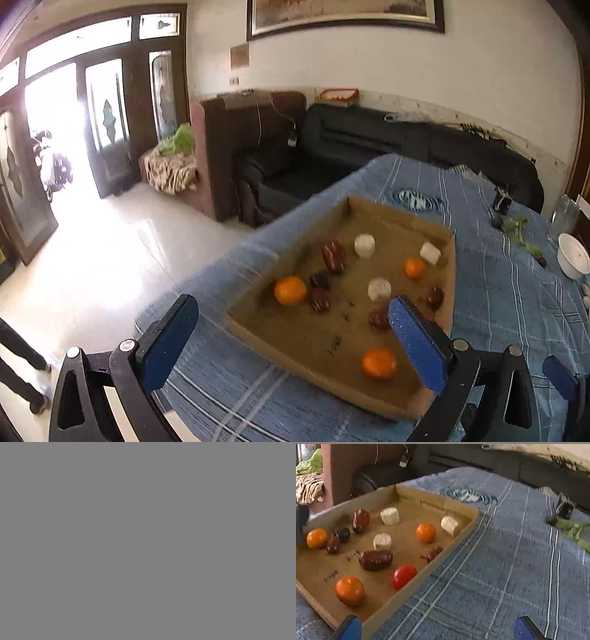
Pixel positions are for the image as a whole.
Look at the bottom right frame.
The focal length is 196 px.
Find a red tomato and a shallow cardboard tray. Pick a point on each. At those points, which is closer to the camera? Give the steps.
Red tomato: pixel (404, 577), depth: about 21.4 cm
Shallow cardboard tray: pixel (440, 503), depth: about 37.8 cm
Compare the depths: 21.4 < 37.8
Closer to the camera: red tomato
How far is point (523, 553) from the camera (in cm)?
32.4
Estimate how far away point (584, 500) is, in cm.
103.3
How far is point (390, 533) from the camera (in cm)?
31.6
